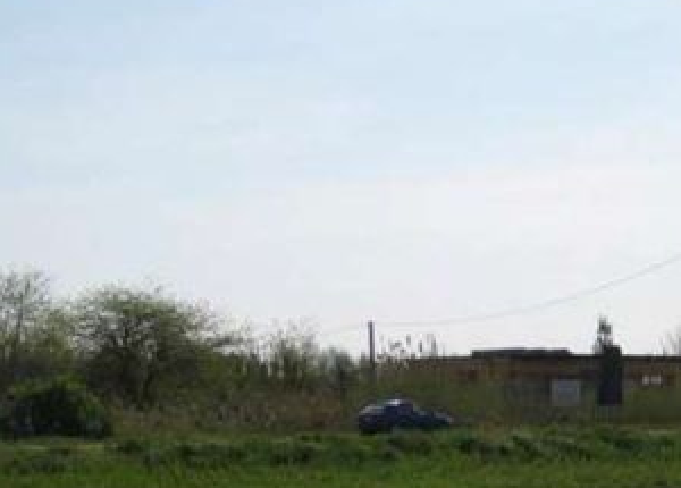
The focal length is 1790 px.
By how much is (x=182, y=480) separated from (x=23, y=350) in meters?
44.4

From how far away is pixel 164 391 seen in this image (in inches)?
3119

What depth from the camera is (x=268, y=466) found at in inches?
1581

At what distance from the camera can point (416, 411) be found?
2603 inches

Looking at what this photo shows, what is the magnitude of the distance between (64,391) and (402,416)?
608 inches

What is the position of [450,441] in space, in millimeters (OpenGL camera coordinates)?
(3023, -5417, -48871)

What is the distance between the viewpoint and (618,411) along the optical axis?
7923 centimetres

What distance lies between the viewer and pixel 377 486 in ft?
114

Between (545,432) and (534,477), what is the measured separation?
50.1 ft

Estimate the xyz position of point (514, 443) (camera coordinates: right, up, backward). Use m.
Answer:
(4.75, -5.46, -48.73)

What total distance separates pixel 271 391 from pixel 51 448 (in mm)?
35176

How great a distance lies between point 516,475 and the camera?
3939 cm

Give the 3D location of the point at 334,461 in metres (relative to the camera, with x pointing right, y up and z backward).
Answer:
(-0.13, -5.18, -42.27)

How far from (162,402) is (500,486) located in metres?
39.6

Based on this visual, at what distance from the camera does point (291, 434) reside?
5369 cm

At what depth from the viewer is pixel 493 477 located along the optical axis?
38221 millimetres

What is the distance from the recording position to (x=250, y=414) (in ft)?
205

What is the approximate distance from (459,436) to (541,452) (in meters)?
2.86
